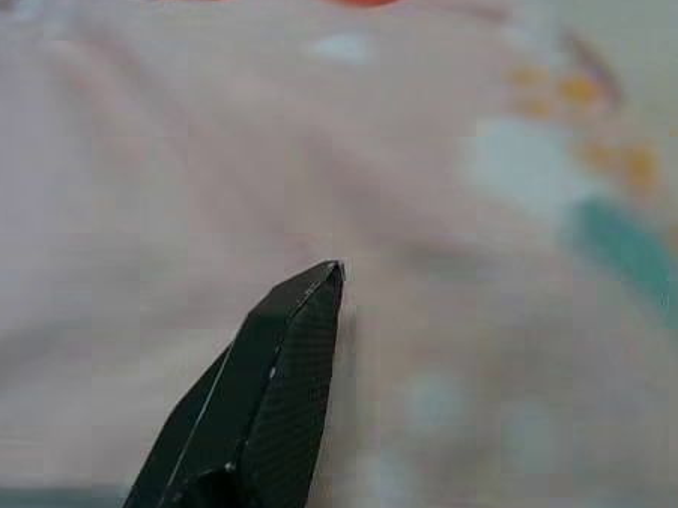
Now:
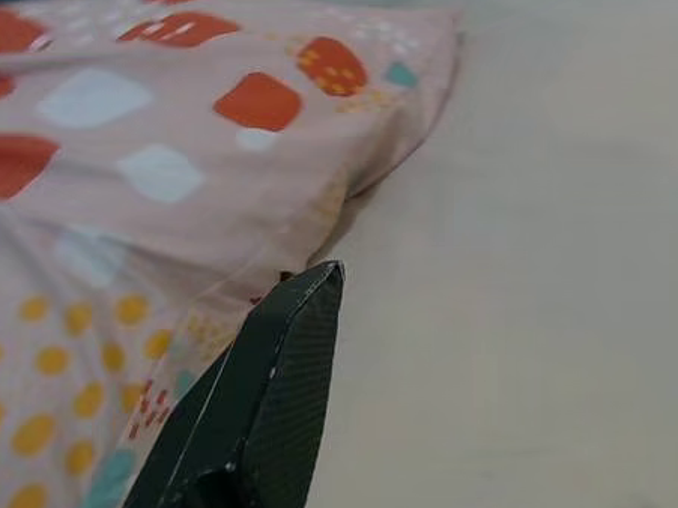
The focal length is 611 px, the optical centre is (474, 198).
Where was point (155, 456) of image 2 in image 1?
on the gripper
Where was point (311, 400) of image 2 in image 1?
on the gripper
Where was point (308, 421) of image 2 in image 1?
on the gripper
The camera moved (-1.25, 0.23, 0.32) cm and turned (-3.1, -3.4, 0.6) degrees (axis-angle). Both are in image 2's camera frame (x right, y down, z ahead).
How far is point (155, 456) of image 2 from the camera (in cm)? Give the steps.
In image 1: it moves with the camera, so can't triangulate
Depth: about 6.8 cm
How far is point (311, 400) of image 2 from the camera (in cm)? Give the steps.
In image 1: it moves with the camera, so can't triangulate
Depth: about 9.0 cm
